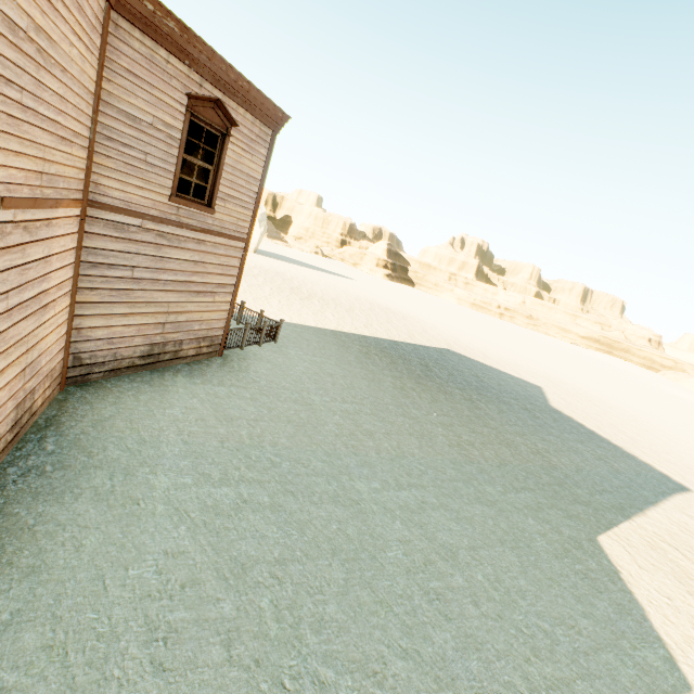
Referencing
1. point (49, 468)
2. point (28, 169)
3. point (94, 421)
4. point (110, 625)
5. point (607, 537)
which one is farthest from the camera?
point (607, 537)

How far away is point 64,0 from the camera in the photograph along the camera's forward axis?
407 cm

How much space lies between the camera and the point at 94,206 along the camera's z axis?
6.21 meters

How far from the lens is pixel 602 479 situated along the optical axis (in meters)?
11.7

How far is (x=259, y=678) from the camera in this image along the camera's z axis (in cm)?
362

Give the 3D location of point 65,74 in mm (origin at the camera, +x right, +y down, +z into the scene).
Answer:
(-3618, -3506, 4461)

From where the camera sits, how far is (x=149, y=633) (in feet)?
12.0

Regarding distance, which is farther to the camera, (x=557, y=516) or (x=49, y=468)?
(x=557, y=516)

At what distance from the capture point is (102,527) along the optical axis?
458cm

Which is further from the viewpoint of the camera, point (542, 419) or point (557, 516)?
point (542, 419)

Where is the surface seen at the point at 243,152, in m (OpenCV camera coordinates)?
(-2.58, -4.85, 8.64)

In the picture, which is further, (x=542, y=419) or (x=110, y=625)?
(x=542, y=419)

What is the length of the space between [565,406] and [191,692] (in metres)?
22.3

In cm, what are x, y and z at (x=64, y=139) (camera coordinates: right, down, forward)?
(-391, -288, 481)

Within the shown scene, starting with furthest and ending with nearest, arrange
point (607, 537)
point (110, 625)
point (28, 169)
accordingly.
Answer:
point (607, 537) → point (28, 169) → point (110, 625)

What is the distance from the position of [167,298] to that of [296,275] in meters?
29.5

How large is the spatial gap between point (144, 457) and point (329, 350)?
9920mm

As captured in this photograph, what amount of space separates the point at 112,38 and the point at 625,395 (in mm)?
42227

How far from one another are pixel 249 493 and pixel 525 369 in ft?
90.9

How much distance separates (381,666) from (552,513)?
651cm

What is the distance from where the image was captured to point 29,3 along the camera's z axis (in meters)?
3.46

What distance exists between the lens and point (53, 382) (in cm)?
643

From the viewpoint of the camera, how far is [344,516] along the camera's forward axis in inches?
244
